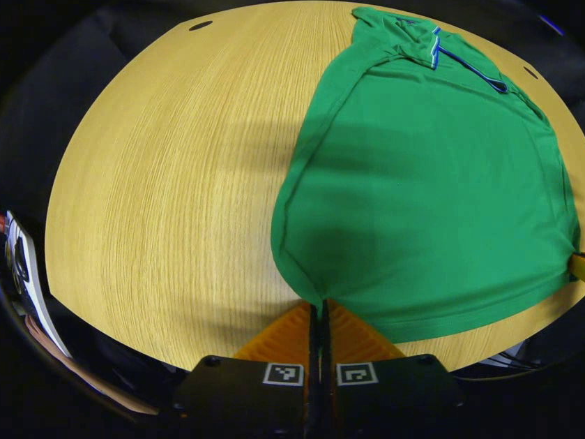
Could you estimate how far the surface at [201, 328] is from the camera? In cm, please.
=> 16.3 cm
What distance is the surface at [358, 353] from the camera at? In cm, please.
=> 8.6 cm
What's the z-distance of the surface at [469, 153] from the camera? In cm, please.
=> 15.7 cm
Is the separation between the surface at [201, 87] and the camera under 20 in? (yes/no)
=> yes
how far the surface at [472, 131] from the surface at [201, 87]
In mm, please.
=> 315 mm
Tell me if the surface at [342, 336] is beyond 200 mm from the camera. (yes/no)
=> no
